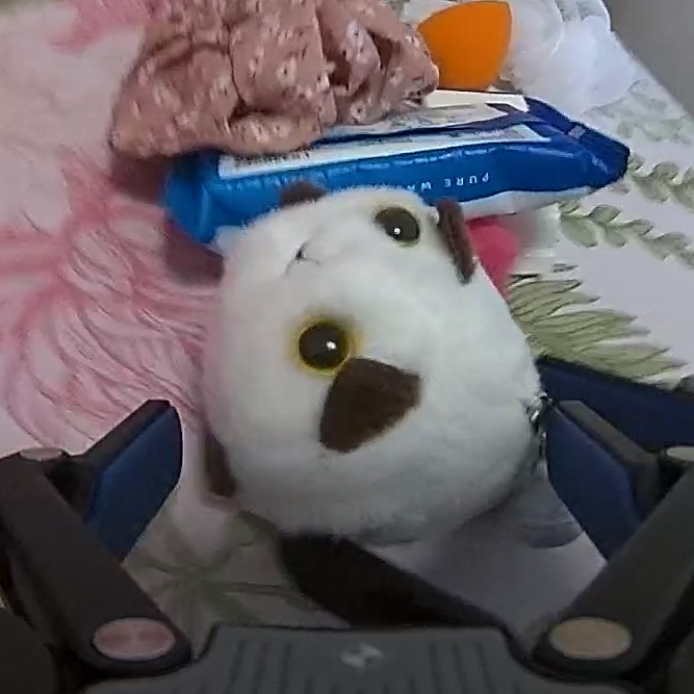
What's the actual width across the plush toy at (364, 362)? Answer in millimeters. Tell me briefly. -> Somewhere near 62 mm.
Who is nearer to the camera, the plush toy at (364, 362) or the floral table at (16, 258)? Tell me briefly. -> The plush toy, it seems.
